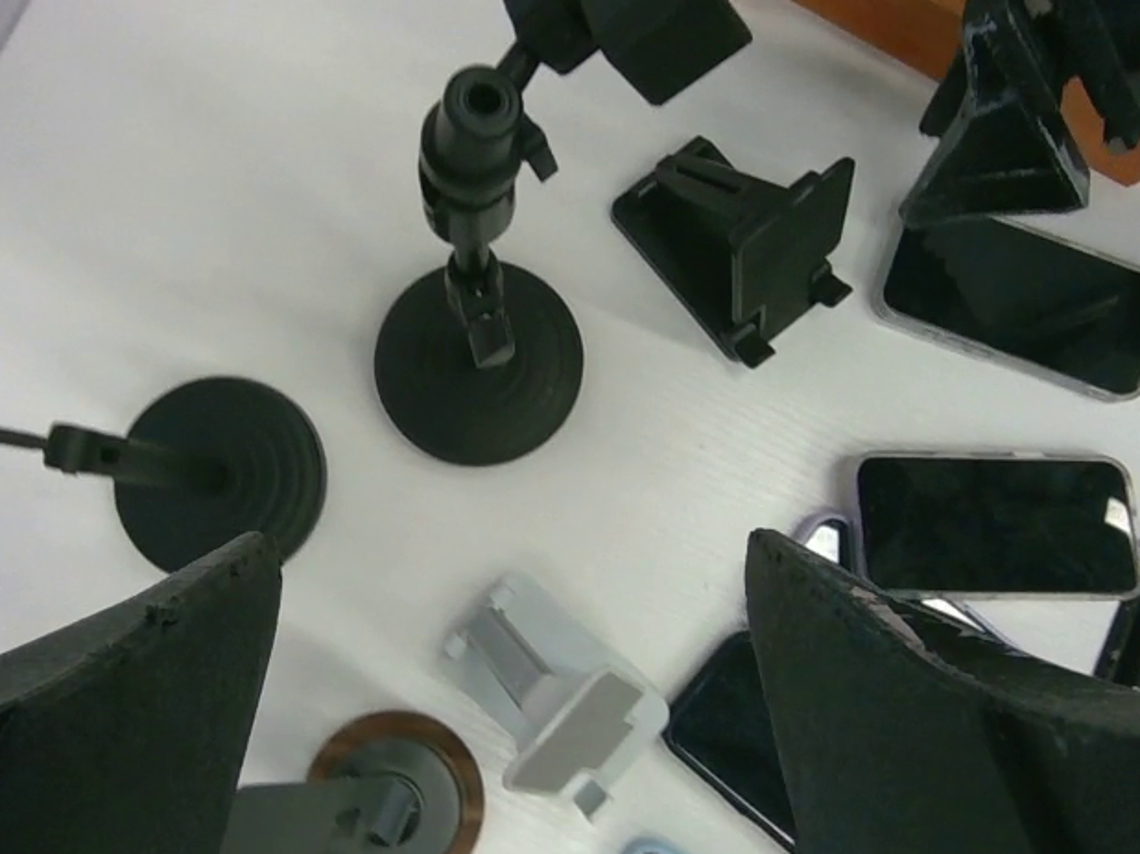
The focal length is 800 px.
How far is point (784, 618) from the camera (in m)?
0.12
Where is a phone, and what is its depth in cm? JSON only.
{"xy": [998, 290], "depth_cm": 43.1}
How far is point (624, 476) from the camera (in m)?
0.43
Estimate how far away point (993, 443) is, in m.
0.43
